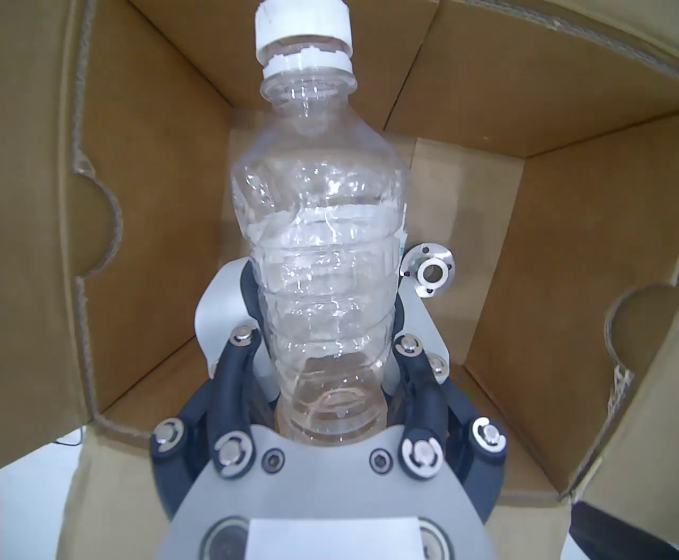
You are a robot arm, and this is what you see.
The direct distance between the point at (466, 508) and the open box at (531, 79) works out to 19.3 cm.
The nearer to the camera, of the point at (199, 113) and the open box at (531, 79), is the open box at (531, 79).
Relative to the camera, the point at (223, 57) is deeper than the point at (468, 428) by 8.3 cm.
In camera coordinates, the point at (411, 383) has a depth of 7.7 cm.
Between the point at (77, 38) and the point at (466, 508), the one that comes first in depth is the point at (466, 508).
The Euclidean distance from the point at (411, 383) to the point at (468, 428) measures 1.9 cm.
